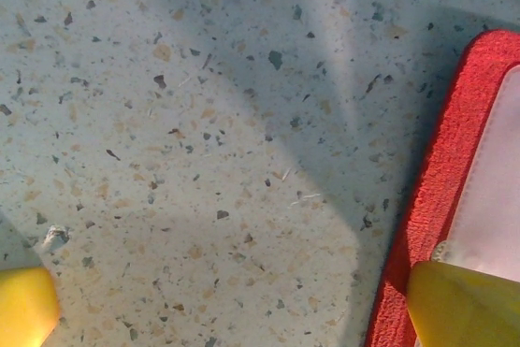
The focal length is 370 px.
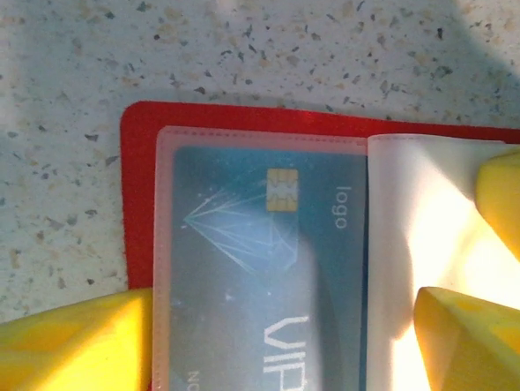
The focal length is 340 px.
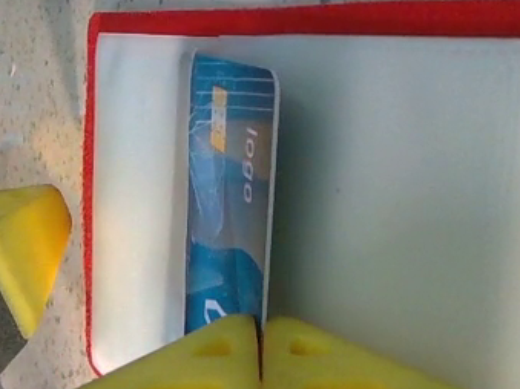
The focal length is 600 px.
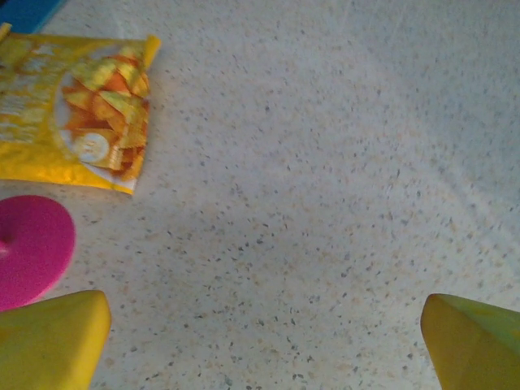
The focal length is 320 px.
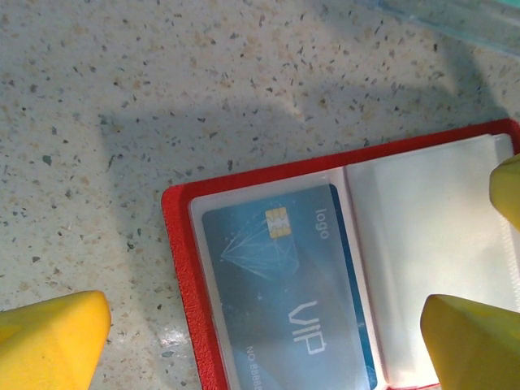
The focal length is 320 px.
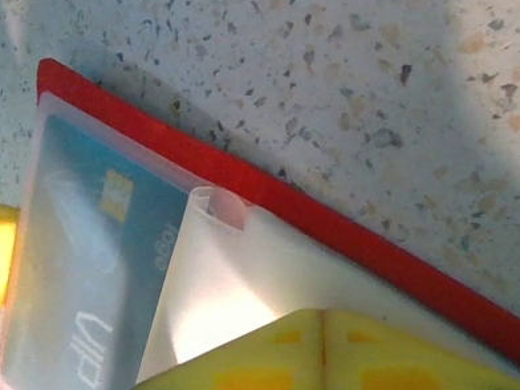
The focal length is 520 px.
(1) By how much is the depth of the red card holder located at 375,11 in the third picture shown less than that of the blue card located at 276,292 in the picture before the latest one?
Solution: 31 millimeters
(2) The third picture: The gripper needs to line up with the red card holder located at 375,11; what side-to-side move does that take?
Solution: 17 millimeters to the right
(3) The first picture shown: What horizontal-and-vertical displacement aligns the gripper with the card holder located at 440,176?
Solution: 53 millimeters to the right; 26 millimeters up
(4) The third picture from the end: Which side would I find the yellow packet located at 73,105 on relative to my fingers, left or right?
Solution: left
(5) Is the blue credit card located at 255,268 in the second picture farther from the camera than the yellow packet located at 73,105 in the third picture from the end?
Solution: no
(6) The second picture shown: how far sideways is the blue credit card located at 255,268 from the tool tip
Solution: 8 millimeters to the left
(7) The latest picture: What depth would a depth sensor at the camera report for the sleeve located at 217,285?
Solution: 104 millimeters
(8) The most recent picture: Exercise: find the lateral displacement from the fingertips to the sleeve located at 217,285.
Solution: 22 millimeters to the left
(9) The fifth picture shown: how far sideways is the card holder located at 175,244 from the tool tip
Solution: 35 millimeters to the left
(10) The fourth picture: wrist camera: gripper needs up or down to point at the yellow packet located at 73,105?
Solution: up
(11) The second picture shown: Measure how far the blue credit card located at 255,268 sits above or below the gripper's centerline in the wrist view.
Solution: 10 millimeters up
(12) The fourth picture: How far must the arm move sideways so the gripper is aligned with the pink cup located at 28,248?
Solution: 141 millimeters to the left
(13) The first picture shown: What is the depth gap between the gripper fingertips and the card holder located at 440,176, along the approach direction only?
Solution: 9 millimeters
